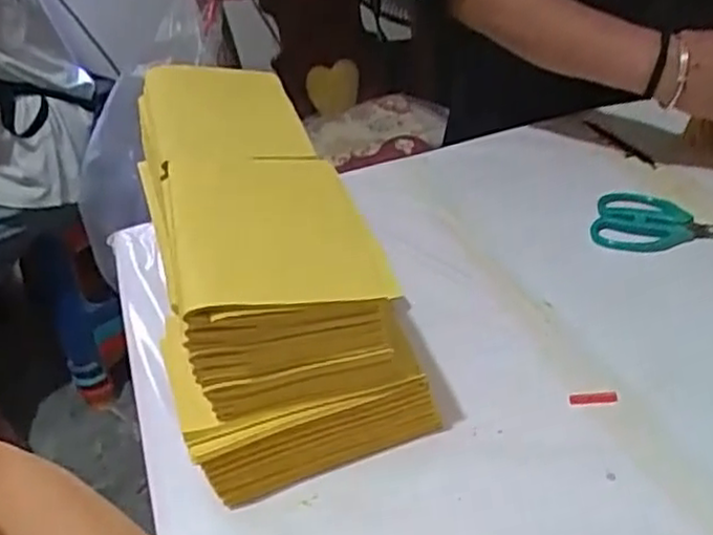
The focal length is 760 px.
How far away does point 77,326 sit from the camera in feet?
5.920

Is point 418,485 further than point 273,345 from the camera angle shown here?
Yes

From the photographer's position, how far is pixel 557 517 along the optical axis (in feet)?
1.540

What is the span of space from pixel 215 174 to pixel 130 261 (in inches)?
8.69

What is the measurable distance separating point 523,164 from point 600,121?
0.152 meters

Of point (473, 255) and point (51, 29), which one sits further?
point (51, 29)

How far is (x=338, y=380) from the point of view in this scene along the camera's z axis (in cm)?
47.8

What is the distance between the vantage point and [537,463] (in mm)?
501

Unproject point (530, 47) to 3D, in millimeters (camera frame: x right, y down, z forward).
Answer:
(189, -239, 825)

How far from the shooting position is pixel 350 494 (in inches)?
19.70

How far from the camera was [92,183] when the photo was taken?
1.442 m

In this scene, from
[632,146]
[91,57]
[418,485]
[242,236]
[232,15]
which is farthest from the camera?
[91,57]

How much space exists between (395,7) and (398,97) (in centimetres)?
27.8

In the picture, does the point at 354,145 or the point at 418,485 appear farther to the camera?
the point at 354,145

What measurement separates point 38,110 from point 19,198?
0.168 meters

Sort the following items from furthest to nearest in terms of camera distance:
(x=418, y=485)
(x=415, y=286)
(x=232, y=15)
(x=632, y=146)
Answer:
(x=232, y=15), (x=632, y=146), (x=415, y=286), (x=418, y=485)

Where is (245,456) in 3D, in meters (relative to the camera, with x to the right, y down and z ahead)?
(-0.070, 0.119, 0.482)

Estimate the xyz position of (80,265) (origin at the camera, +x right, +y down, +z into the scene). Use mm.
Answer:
(-601, -3, 1672)

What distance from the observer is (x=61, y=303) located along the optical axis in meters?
1.761

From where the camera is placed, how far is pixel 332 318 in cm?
45.0

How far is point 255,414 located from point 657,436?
10.59 inches

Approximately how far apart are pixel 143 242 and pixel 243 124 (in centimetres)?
22.1

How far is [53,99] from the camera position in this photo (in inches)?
56.31
